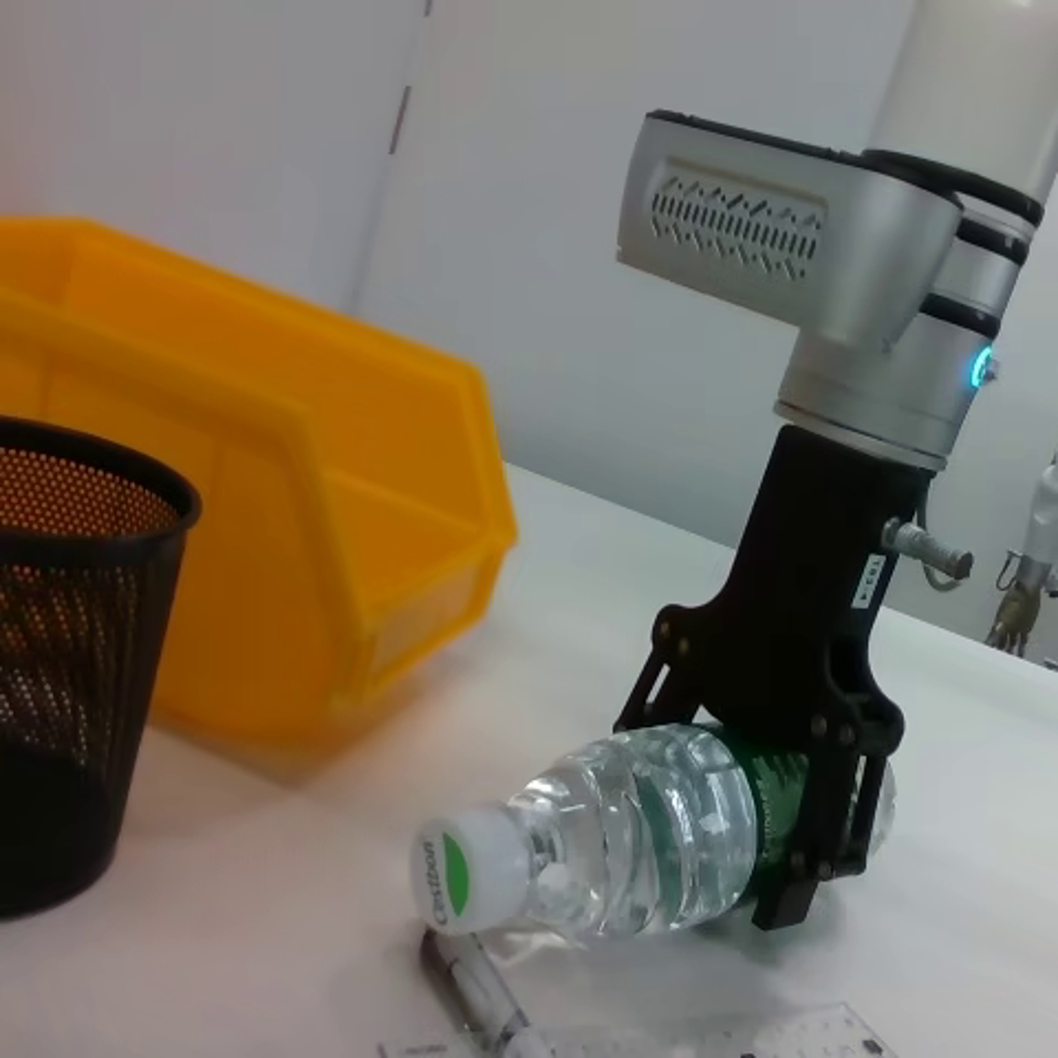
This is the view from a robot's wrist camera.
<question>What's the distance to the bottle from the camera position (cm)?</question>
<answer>36.7</answer>
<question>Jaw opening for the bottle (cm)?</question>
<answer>5.2</answer>
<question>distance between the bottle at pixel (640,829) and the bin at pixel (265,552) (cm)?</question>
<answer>14.9</answer>
